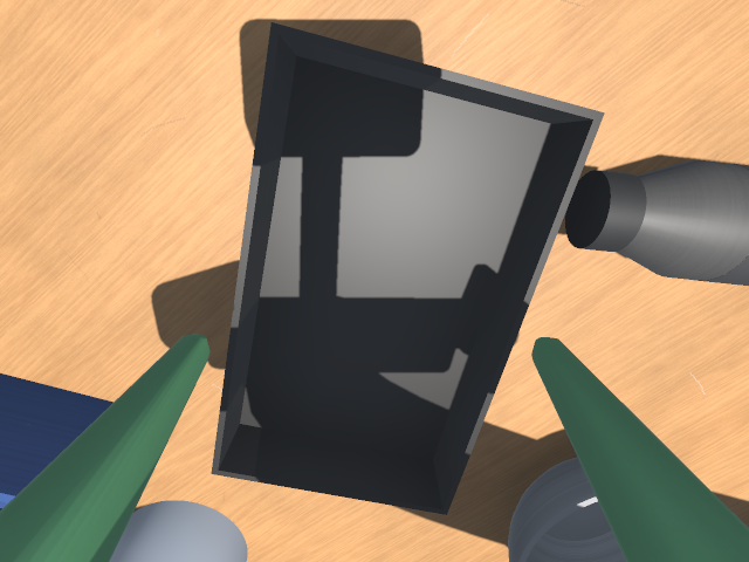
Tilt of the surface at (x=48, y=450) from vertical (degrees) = 0
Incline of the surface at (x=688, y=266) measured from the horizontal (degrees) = 46
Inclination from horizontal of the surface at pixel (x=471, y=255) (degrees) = 0
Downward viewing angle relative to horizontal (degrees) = 71
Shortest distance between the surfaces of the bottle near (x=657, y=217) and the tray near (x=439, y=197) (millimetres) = 11
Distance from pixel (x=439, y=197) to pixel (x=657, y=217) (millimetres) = 79
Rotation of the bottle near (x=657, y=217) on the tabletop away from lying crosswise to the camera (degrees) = 6
